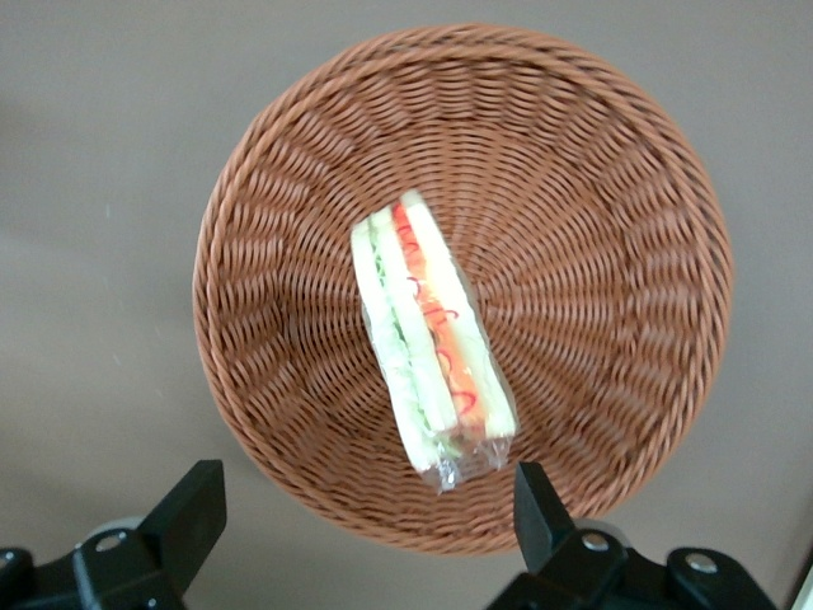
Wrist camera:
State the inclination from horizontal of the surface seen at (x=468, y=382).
46 degrees
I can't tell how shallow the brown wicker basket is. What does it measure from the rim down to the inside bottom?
4.8cm
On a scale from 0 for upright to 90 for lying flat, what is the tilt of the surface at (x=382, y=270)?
42 degrees
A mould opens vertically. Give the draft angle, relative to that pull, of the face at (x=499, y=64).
25 degrees
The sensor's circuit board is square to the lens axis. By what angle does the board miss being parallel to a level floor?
8 degrees
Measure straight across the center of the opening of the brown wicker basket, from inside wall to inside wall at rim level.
27.4cm
